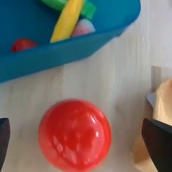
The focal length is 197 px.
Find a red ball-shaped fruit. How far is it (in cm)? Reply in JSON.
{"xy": [74, 136], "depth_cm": 13.3}
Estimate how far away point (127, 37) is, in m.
0.199
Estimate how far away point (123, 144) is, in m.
0.175
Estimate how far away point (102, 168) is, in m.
0.169
